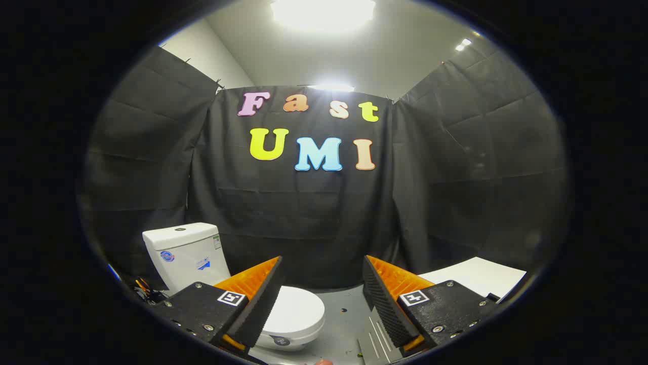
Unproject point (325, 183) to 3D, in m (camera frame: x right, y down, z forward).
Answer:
(-0.022, -0.050, 1.207)

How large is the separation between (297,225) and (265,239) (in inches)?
10.31

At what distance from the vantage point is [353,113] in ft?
4.548

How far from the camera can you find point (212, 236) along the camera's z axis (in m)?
0.531

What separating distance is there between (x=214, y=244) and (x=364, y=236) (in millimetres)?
995

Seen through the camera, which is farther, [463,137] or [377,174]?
[377,174]

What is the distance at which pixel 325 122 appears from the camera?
4.339 feet

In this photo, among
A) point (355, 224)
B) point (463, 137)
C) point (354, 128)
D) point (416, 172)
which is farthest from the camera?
point (354, 128)

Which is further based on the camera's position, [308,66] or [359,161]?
[308,66]

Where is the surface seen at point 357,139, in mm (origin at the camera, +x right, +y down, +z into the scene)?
(242, -477, 1324)

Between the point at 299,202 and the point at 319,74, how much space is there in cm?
271.1

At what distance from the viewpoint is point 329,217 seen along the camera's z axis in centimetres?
115.9

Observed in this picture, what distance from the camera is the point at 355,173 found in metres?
1.257

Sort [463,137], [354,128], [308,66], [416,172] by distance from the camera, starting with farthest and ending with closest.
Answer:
[308,66]
[354,128]
[416,172]
[463,137]

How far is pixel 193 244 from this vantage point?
0.400 meters

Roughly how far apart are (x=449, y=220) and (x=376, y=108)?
1.344 meters

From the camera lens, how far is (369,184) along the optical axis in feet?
4.103

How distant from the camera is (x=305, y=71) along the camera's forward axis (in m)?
2.214

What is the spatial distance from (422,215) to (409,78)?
2766 millimetres

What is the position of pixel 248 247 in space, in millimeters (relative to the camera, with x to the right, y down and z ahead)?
(-579, 485, 1035)

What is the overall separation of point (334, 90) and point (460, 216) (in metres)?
1.645

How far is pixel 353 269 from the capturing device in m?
1.116

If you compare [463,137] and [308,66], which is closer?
[463,137]
